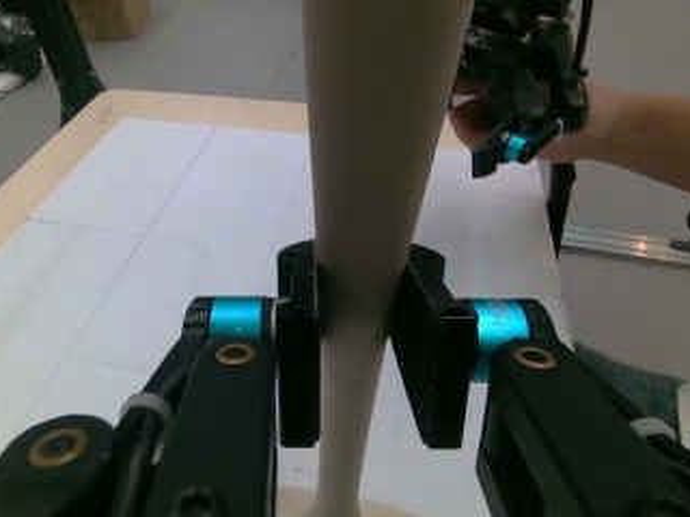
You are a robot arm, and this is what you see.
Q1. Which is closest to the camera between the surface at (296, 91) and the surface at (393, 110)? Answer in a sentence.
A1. It's the surface at (393, 110).

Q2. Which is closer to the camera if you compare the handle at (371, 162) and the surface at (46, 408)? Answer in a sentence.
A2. The handle at (371, 162) is the nearer one.

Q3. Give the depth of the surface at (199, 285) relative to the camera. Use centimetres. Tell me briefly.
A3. Estimated at 39.3 centimetres.

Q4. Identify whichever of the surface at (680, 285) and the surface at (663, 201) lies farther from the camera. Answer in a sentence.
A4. The surface at (663, 201) is farther.

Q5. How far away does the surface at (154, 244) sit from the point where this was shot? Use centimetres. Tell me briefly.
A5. Depth: 42.4 centimetres.

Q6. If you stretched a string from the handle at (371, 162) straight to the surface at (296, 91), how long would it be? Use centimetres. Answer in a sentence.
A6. They're about 192.9 centimetres apart.

